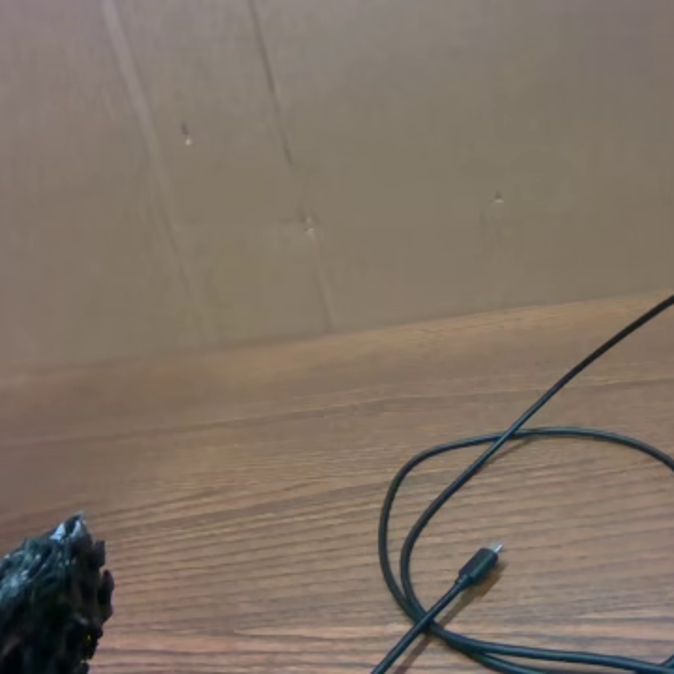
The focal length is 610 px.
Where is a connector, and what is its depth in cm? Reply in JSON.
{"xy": [482, 562], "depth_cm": 31.8}
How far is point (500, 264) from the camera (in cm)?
61.5
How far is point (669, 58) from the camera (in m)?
0.522
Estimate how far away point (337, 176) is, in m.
0.596
